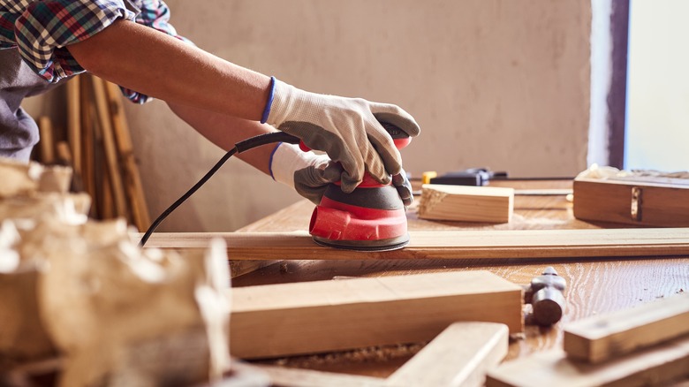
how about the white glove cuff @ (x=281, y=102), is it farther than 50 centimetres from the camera Yes
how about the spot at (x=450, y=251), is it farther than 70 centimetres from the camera Yes
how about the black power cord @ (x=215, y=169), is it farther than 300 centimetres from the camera No
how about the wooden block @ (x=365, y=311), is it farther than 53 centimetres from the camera Yes
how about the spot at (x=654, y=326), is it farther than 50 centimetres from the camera Yes
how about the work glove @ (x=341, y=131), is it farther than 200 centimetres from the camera No
